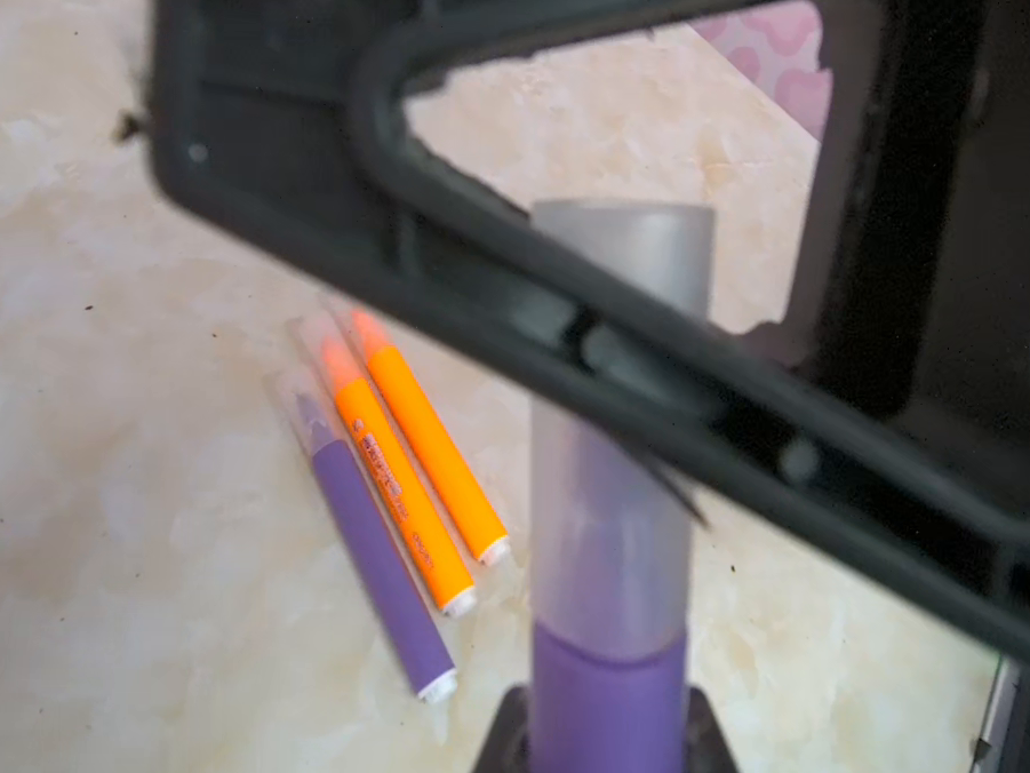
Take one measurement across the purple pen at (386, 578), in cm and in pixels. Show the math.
Physical size ≈ 13.8 cm
Edge pixels: (288, 370), (443, 699)
Apparent size = √((443 − 288)² + (699 − 370)²) = 364 px
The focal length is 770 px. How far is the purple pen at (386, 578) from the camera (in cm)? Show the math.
Depth = focal length × physical size ÷ apparent size = 770 × 13.8 ÷ 364 = 29.2 cm
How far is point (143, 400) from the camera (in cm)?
29.7
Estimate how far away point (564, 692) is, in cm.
6.5
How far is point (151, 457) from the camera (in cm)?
28.7
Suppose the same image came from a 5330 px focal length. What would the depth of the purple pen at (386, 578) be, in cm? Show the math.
Depth = focal length × physical size ÷ apparent size = 5330 × 13.8 ÷ 364 = 202.1 cm
